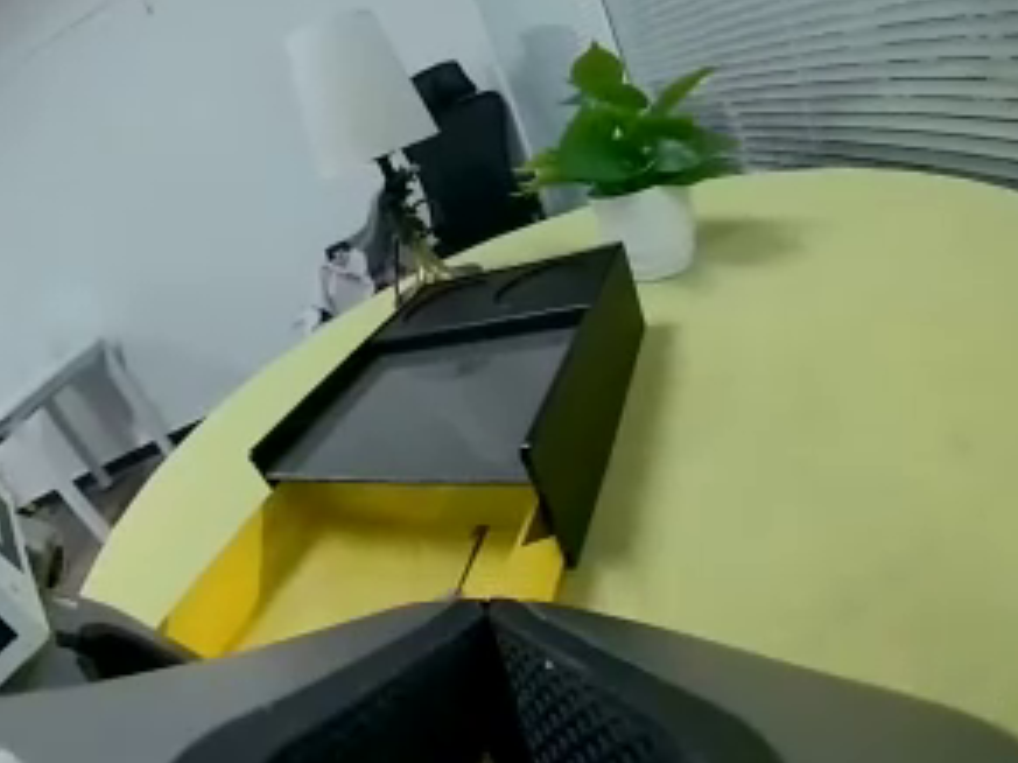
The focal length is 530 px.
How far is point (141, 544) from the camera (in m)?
0.423
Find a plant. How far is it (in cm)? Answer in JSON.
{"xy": [624, 145], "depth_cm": 45.9}
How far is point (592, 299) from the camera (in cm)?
34.1
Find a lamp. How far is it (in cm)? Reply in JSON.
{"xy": [362, 106], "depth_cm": 56.1}
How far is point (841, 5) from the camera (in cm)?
55.3
